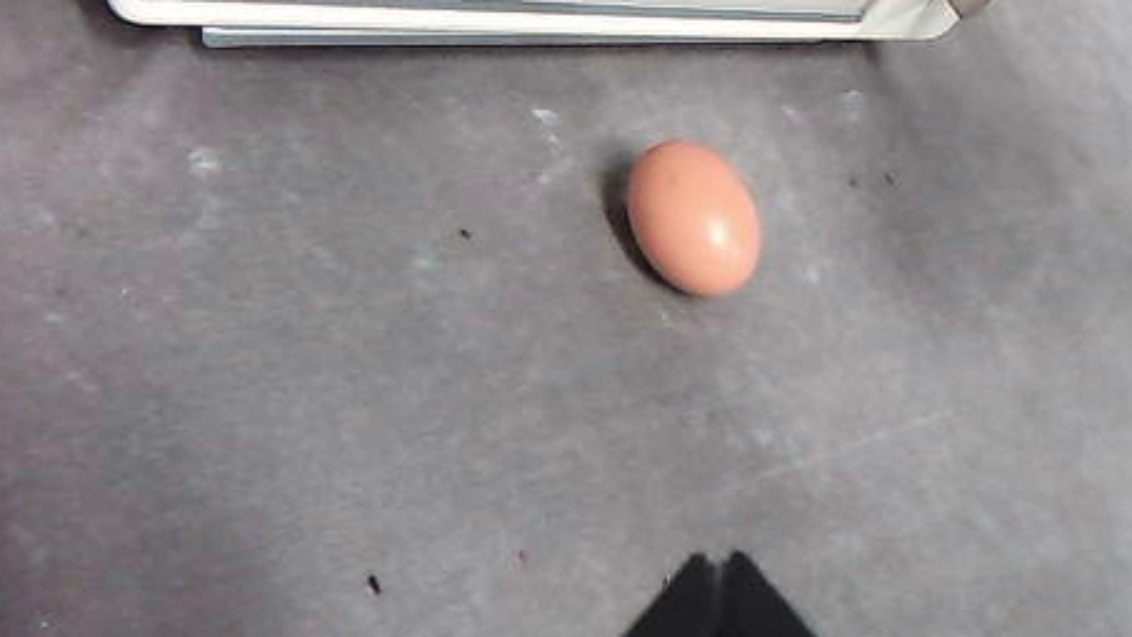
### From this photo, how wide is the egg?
Something like 4.4 centimetres.

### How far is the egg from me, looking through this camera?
The egg sits about 39.4 centimetres away.

